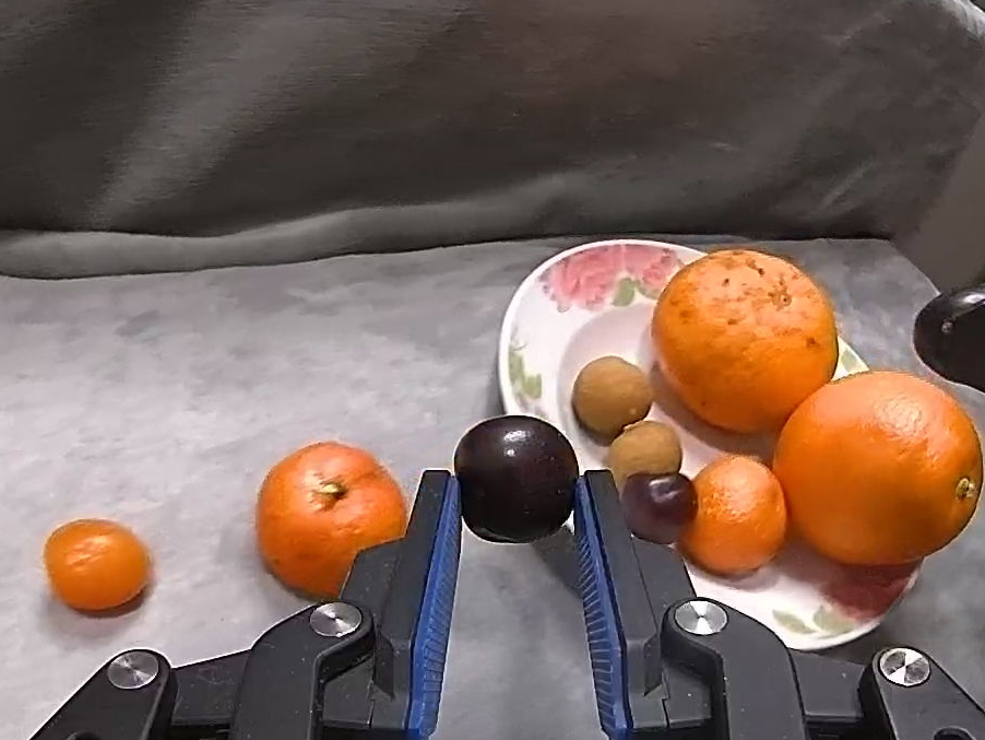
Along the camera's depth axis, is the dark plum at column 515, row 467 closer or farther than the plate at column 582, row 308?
Closer.
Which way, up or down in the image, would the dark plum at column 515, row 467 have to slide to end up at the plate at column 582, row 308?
Up.
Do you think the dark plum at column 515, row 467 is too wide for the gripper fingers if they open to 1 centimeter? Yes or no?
Yes.
